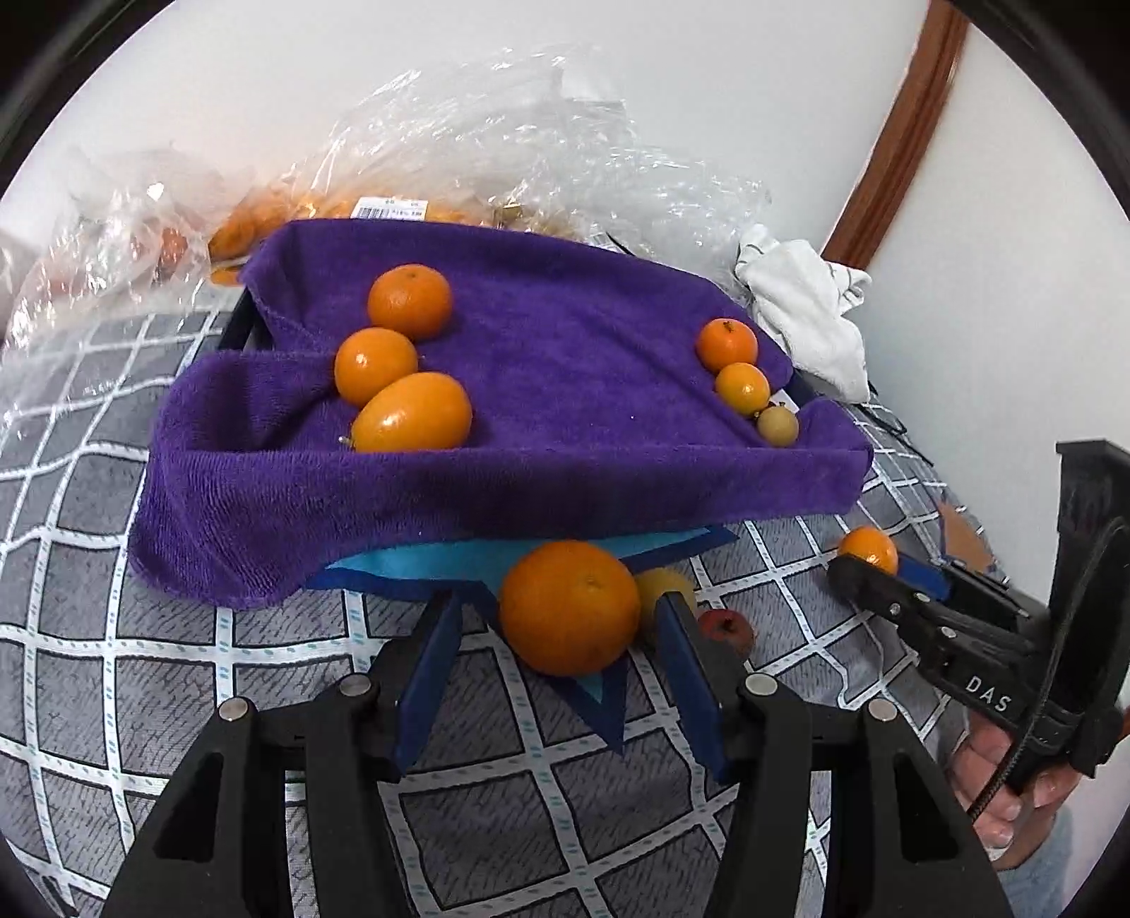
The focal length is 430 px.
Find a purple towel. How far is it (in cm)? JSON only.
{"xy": [602, 428], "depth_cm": 19.7}
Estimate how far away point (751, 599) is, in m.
0.165
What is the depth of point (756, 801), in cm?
4.6
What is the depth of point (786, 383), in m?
0.269
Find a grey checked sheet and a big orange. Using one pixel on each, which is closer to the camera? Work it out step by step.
Grey checked sheet: pixel (515, 814), depth ≈ 8.9 cm
Big orange: pixel (566, 600), depth ≈ 11.0 cm
Comparison: 8.9 < 11.0
Closer to the camera: grey checked sheet
